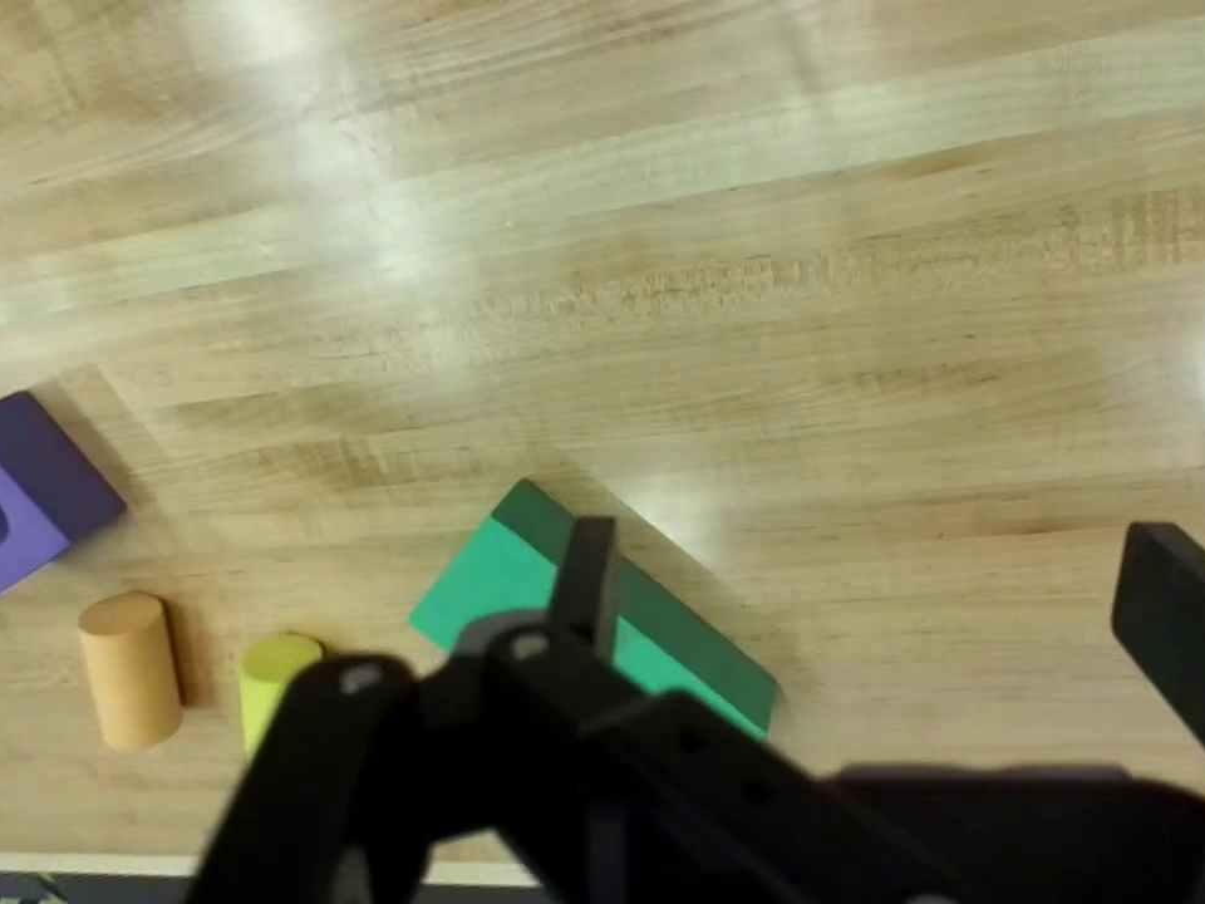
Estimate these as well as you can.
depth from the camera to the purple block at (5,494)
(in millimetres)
Approximately 436 mm.
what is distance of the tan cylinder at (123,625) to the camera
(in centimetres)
Approximately 47.0 cm.
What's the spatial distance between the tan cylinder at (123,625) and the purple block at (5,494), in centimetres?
Approximately 8.4 cm.
